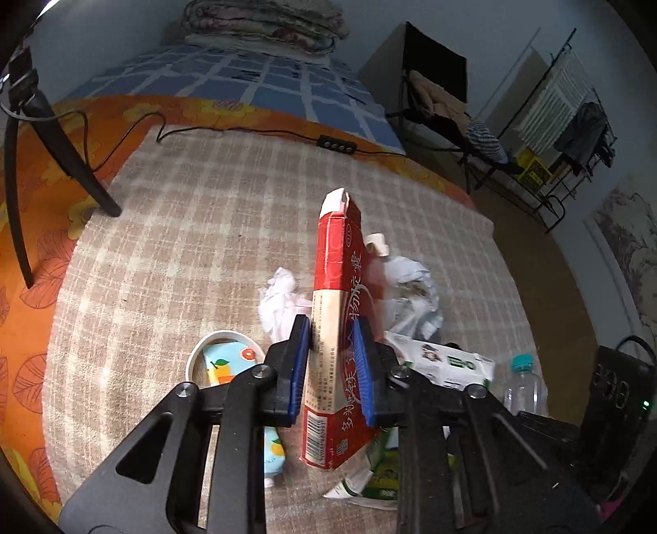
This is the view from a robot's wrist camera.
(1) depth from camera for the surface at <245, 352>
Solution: Approx. 170mm
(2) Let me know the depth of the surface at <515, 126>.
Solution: Approx. 1297mm
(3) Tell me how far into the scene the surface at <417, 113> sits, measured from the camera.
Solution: Approx. 925mm
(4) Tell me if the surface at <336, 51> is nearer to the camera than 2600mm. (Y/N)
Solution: Y
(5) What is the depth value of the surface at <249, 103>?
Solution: Approx. 454mm
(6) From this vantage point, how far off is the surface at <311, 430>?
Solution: Approx. 102mm
